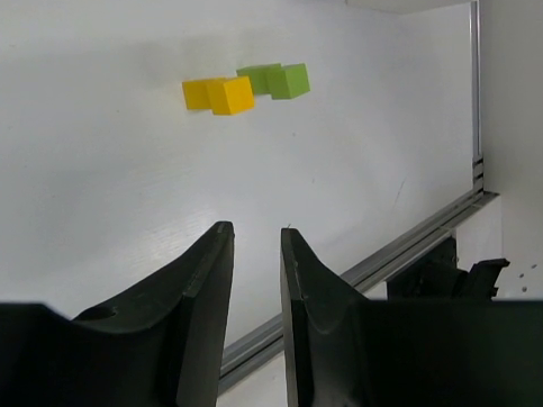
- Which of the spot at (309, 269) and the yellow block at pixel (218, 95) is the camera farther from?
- The yellow block at pixel (218, 95).
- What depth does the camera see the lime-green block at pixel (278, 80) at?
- 37.5 centimetres.
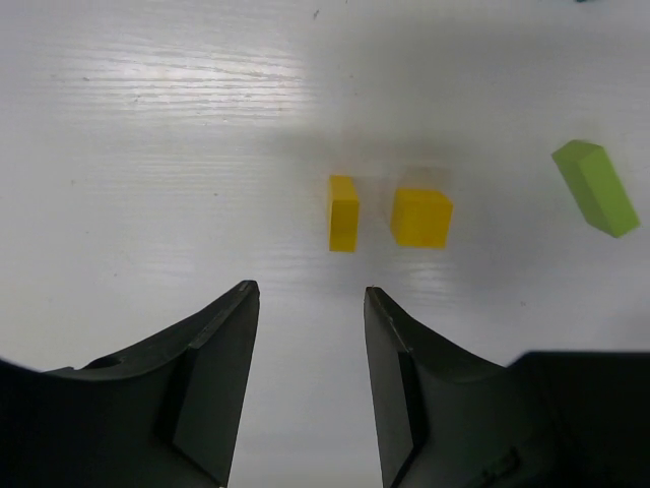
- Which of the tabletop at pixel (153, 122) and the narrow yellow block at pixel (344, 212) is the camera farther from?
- The tabletop.
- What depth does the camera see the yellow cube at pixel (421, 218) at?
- 20.1 centimetres.
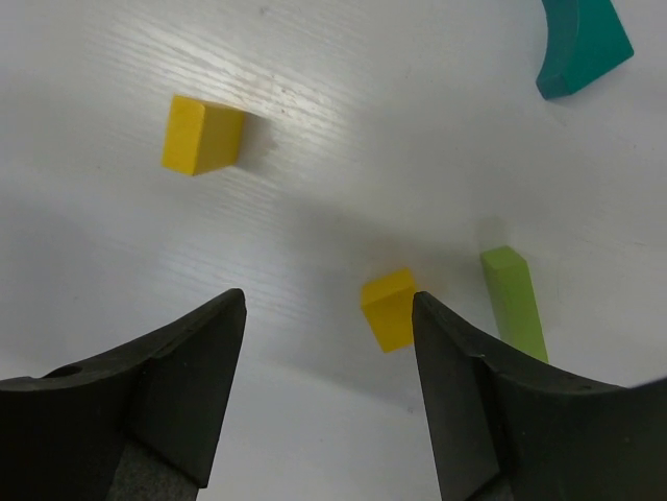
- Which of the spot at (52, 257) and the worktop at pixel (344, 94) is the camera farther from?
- The spot at (52, 257).
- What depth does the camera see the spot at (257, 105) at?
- 17.9 centimetres.
